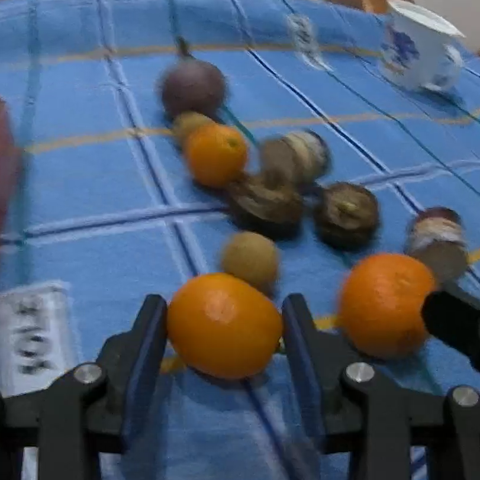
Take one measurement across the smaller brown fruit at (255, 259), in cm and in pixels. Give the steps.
Real size ≈ 2.5 cm
Opposite edges: (225, 245), (278, 271)
Size in the image = √((278 − 225)² + (271 − 245)²) = 59 px
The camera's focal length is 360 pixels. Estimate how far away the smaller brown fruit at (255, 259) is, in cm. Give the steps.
Distance = focal length × real size / size in the image = 360 × 2.5 / 59 = 15.3 cm
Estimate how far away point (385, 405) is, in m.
0.064
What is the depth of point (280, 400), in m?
0.120
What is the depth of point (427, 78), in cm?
37.3
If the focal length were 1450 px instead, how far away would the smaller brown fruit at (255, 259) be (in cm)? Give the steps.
Distance = focal length × real size / size in the image = 1450 × 2.5 / 59 = 61.4 cm
